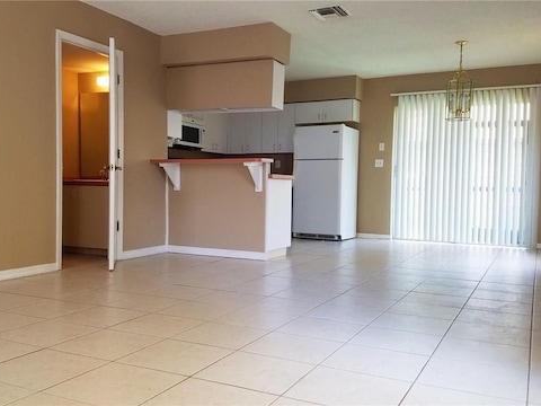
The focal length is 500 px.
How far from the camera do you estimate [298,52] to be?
6.34 meters

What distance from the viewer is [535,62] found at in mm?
6770

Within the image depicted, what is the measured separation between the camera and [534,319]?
2997mm

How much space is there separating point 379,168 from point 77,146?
4476mm

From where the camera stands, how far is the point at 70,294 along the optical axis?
3.39 meters

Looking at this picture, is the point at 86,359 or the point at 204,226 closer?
the point at 86,359

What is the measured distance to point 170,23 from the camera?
205 inches

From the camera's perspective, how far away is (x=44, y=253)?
424 centimetres

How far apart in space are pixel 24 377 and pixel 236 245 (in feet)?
11.5

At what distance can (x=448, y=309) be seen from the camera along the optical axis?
10.4ft

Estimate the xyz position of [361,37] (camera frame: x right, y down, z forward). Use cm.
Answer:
(102, -187, 567)

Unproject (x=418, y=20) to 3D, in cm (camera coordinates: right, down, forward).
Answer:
(149, -183, 505)

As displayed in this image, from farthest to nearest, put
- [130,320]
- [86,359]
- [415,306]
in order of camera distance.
[415,306] > [130,320] > [86,359]

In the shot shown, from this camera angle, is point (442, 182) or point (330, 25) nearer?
point (330, 25)

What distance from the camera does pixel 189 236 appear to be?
563 cm

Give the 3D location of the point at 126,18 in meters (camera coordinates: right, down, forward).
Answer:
(-1.48, -1.89, 5.07)

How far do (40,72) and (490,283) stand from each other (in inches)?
164

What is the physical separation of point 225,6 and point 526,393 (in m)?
4.03

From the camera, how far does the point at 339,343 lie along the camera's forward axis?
2433mm

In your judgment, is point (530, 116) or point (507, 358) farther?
point (530, 116)

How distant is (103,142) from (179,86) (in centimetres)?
127

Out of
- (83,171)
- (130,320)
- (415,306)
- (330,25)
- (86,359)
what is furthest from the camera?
(83,171)

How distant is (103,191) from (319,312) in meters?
3.14
